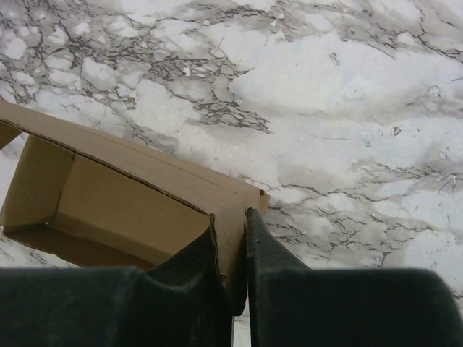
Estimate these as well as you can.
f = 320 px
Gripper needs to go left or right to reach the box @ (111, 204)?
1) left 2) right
1)
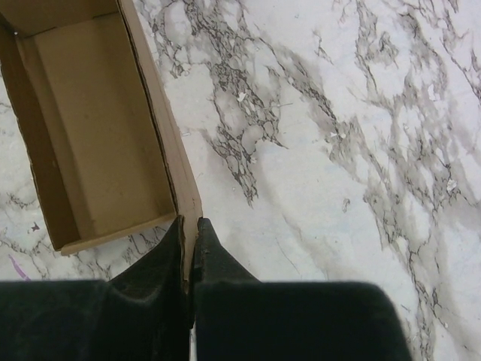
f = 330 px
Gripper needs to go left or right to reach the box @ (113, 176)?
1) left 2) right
1)
